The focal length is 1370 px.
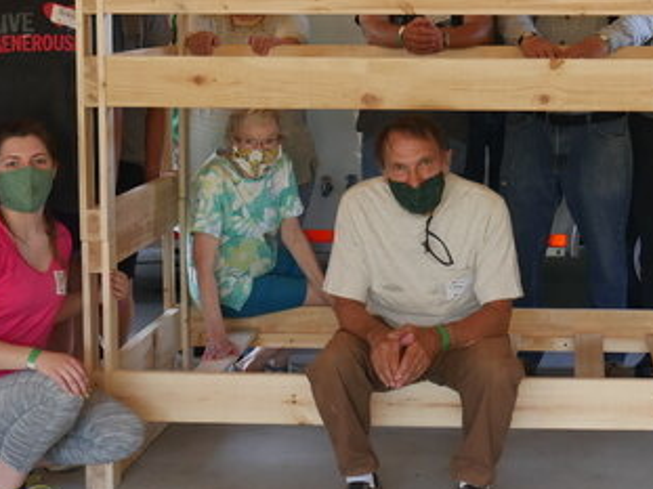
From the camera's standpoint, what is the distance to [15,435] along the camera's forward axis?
4.20m

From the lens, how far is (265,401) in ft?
14.8

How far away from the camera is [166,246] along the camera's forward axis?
5450 millimetres

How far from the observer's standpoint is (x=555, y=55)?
4333 mm

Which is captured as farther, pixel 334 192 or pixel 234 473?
pixel 334 192

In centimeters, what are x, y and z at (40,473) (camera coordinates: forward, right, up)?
(479, -96, -77)

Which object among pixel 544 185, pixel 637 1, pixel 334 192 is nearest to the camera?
pixel 637 1

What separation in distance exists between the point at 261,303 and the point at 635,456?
5.15 feet

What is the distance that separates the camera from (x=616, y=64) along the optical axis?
410 centimetres

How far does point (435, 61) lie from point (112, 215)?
1.17 meters

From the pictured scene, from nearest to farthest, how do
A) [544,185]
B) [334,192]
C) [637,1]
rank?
[637,1]
[544,185]
[334,192]

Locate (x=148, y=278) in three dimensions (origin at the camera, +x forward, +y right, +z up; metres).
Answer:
(8.12, -1.03, -0.19)

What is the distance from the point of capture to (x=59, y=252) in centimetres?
446

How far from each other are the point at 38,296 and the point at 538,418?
161cm

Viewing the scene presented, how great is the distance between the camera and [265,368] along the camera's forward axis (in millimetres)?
5499

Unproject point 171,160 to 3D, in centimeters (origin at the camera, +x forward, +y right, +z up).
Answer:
(558, -62, 34)

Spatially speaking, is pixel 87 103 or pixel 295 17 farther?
pixel 295 17

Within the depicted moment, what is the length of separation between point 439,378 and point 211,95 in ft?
3.80

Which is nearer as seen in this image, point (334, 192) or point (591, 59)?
point (591, 59)

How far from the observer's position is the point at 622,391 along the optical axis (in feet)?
14.1

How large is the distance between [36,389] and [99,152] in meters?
0.80

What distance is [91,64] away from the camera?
4400 millimetres

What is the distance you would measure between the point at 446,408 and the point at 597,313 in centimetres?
117
